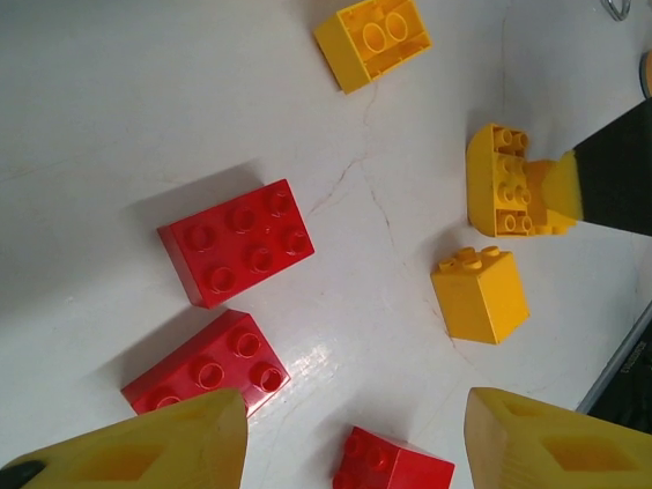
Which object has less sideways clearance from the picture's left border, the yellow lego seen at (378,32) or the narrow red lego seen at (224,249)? the narrow red lego
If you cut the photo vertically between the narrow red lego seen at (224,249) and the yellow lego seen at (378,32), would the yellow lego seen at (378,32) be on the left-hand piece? no
